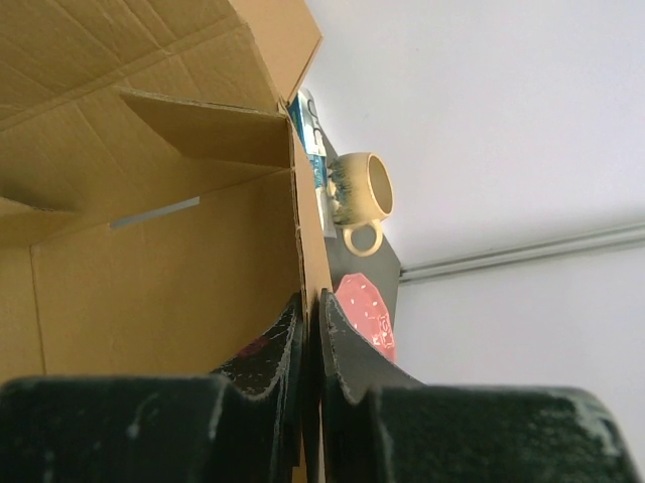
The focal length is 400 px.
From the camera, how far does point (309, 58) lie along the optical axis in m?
0.474

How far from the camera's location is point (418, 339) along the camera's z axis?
2.341 feet

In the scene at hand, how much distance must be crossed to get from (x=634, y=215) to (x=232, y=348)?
0.719 metres

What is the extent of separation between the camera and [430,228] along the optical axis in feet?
2.462

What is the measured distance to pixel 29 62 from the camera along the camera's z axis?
150 millimetres

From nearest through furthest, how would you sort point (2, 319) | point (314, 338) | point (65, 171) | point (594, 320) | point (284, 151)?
point (314, 338), point (284, 151), point (65, 171), point (2, 319), point (594, 320)

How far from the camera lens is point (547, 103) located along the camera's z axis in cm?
54.1

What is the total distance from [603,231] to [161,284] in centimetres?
72.4

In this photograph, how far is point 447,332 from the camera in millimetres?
693

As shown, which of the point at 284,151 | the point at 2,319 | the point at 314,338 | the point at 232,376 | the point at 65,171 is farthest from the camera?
the point at 2,319

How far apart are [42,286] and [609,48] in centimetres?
63.1

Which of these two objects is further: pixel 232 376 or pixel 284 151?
pixel 284 151

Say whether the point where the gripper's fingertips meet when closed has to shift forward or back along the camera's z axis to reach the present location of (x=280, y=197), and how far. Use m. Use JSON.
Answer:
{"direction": "forward", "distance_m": 0.035}

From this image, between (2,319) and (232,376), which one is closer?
(232,376)

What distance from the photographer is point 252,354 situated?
87mm

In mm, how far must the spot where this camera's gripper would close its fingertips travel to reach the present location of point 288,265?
35

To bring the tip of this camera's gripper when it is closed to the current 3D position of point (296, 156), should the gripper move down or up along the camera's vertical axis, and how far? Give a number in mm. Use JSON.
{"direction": "up", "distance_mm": 51}

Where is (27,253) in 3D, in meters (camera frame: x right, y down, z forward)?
(-0.169, 0.005, 0.223)

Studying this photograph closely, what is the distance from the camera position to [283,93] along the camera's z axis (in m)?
0.405

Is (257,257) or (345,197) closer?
(257,257)

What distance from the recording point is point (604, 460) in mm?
30

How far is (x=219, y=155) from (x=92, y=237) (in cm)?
9.5

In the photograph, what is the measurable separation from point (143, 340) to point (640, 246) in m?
0.746

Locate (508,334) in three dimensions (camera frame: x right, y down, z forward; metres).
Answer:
(0.301, 0.145, 0.635)

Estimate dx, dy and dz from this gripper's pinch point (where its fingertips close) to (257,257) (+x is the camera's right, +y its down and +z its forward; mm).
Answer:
(-27, -14, 36)

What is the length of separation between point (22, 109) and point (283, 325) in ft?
0.500

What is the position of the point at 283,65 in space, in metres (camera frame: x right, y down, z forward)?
(-0.041, -0.190, 0.416)
